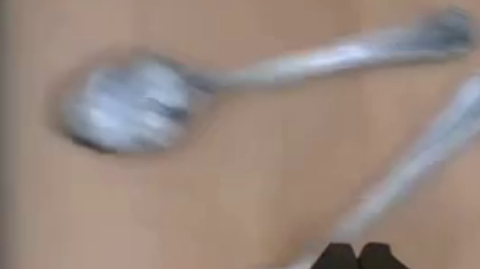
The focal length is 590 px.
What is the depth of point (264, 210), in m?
0.244
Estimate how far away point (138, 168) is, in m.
0.244
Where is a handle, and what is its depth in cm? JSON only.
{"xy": [437, 38], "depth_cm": 25.1}
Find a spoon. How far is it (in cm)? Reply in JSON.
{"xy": [136, 98], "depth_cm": 24.3}
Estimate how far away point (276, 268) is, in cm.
24.1
